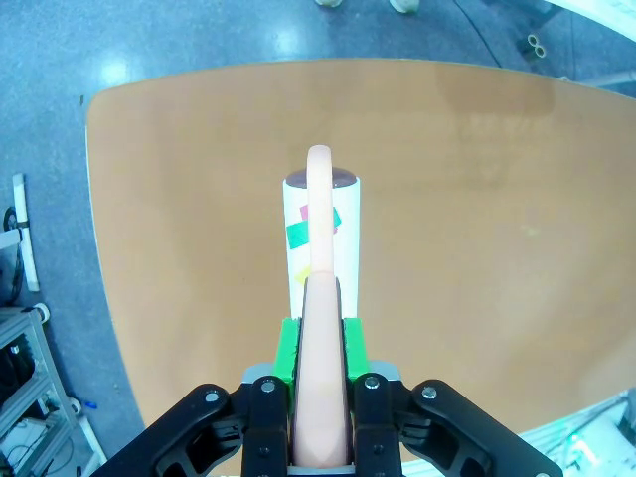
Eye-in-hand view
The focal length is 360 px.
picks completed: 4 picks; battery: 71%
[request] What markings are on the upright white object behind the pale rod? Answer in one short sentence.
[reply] It has coloured patches on it, including green, pink and yellow.
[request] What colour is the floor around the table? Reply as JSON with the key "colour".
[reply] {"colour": "blue"}
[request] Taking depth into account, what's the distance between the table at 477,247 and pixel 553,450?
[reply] 67.8 centimeters
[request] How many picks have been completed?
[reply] 4 picks
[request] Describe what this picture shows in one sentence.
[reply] A black gripper with green pads holds a long, pale, rounded object over a brown table, with a white cylinder-like object behind it.
